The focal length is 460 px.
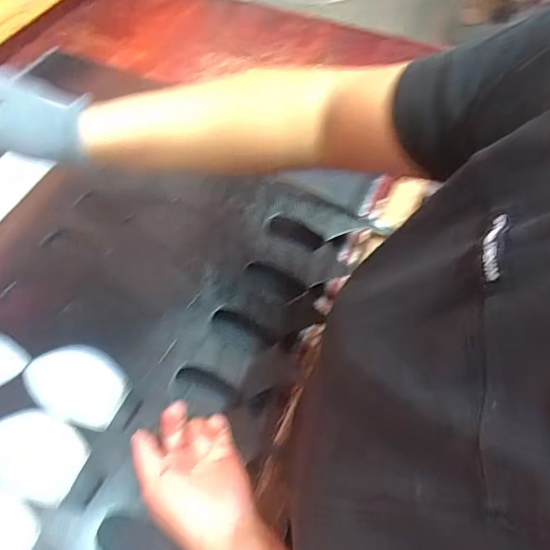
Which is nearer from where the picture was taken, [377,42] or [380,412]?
[380,412]

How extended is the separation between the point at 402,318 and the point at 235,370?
0.23 metres

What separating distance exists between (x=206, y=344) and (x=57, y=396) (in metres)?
0.15

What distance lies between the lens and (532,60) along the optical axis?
24.3 centimetres

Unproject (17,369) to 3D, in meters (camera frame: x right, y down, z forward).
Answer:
(-0.250, 0.092, 0.421)

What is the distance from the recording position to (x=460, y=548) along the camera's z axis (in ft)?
0.62

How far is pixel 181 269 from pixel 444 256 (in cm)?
30.7

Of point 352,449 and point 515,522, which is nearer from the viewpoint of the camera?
point 515,522

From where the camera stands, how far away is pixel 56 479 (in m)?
0.38

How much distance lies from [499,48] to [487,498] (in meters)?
0.23

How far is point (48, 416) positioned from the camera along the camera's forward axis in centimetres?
40.3

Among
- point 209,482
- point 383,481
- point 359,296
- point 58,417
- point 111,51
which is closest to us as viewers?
point 383,481

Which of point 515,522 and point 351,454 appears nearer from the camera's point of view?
point 515,522

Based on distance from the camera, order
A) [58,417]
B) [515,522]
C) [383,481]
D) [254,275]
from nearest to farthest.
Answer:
[515,522], [383,481], [58,417], [254,275]

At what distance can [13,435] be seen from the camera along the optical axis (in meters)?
0.39

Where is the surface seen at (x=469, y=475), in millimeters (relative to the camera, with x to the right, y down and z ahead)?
(74, 78, 200)

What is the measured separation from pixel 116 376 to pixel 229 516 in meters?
0.17

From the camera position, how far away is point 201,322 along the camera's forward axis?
46.8 centimetres

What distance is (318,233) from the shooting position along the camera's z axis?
0.54 m

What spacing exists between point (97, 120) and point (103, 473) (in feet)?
0.98

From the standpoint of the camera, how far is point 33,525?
1.201 ft

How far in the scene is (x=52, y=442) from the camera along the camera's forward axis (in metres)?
0.39

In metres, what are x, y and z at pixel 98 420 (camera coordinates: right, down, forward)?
(-0.162, 0.132, 0.410)
